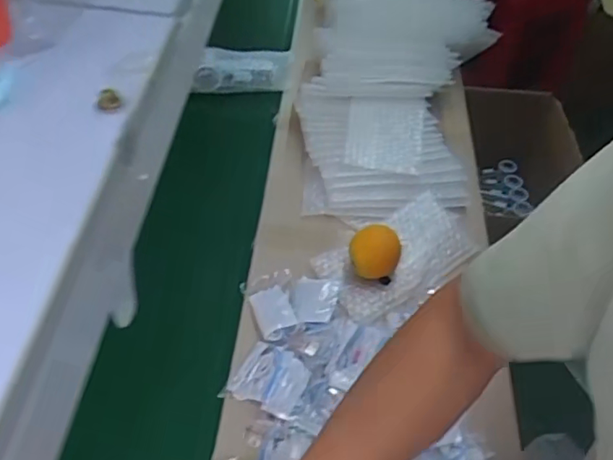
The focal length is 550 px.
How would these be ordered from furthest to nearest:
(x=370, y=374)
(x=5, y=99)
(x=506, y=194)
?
(x=506, y=194) > (x=370, y=374) > (x=5, y=99)

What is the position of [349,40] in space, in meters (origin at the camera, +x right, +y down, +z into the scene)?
(0.080, -0.350, 1.012)

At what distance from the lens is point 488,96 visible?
1666mm

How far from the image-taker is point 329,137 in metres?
0.871

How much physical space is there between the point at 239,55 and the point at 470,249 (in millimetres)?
537

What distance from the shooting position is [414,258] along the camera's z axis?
0.774 m

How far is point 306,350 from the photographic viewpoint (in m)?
0.674

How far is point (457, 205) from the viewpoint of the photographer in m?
0.829

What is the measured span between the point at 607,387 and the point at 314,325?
414 mm

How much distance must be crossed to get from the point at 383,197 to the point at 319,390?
32.0 centimetres

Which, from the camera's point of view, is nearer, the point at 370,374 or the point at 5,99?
the point at 5,99

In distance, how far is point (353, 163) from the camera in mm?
843

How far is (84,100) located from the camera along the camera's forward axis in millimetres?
245

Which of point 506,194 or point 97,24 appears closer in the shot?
point 97,24

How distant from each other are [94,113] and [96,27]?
0.065 meters

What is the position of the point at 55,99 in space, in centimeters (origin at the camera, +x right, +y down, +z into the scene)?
(-11.1, -5.8, 24.7)

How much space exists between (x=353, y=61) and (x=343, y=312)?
45.7 cm

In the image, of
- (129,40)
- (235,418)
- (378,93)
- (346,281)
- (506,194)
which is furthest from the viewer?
(506,194)

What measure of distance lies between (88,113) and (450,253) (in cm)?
62.2

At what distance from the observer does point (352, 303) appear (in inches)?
28.71

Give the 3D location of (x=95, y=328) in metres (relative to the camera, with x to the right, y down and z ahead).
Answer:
(-0.093, 0.043, 0.244)

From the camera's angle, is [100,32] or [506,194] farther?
[506,194]

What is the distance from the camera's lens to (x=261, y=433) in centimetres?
61.8
